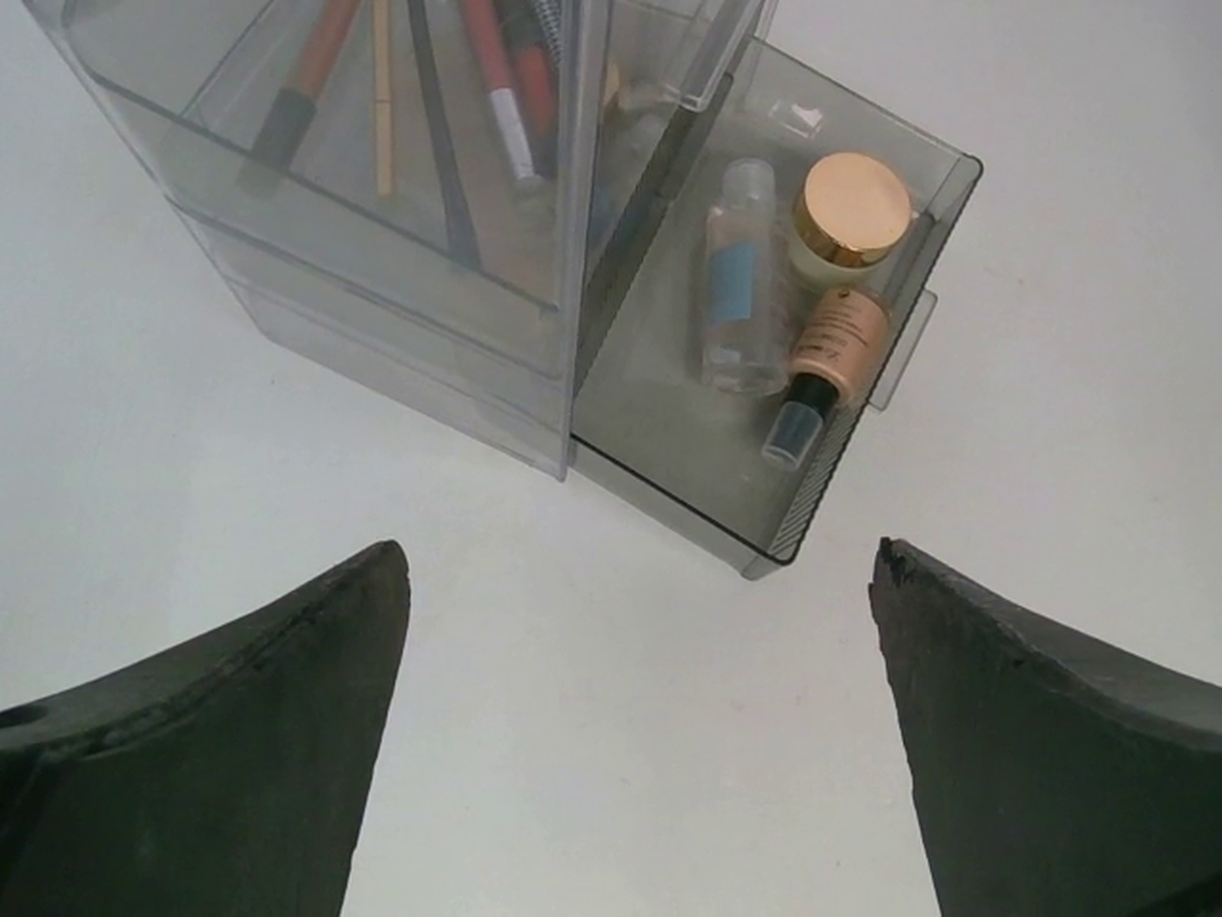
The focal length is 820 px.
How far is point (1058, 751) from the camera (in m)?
0.082
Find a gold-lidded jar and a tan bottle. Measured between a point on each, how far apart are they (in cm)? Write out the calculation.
Gold-lidded jar: at (854, 205), depth ≈ 39.4 cm
Tan bottle: at (837, 352), depth ≈ 38.2 cm
Offset across the image ≈ 7.3 cm
Depth offset = 39.4 − 38.2 = 1.2 cm
Straight-line distance = √(offset across the image² + depth offset²) = √(7.3² + 1.2²) = 7.4 cm
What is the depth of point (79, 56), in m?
0.227
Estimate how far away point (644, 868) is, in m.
0.342
